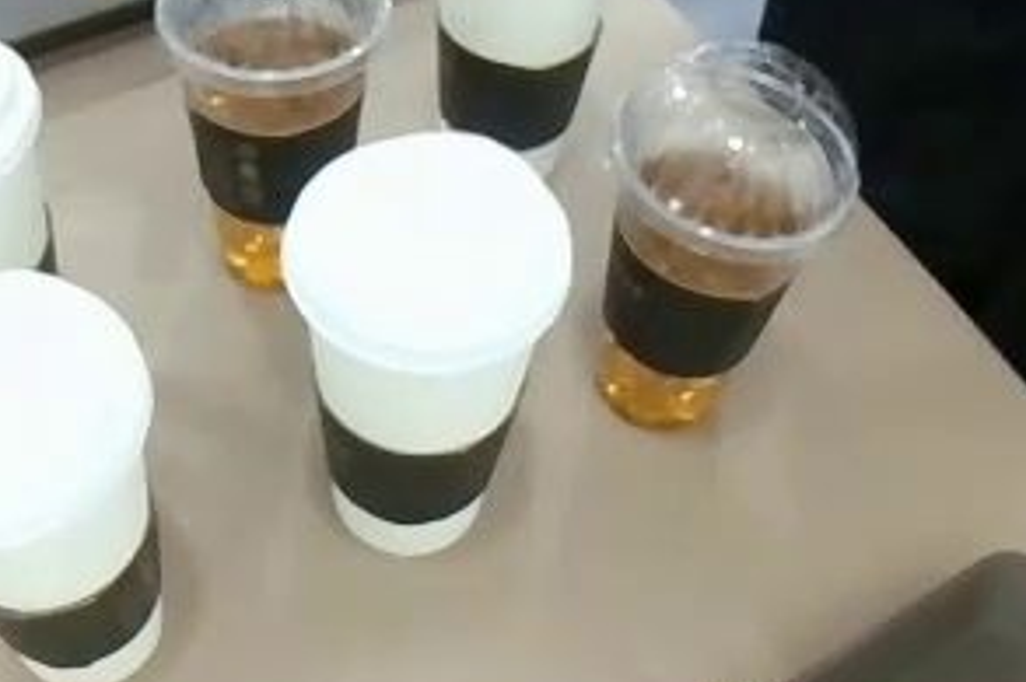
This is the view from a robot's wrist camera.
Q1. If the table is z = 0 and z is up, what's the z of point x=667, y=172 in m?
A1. 0.153

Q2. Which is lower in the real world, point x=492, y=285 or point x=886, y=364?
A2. point x=886, y=364

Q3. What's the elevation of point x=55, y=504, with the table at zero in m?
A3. 0.160

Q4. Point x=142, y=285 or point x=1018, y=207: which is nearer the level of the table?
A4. point x=142, y=285

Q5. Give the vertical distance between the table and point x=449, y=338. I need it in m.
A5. 0.162

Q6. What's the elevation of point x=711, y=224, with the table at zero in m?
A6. 0.146

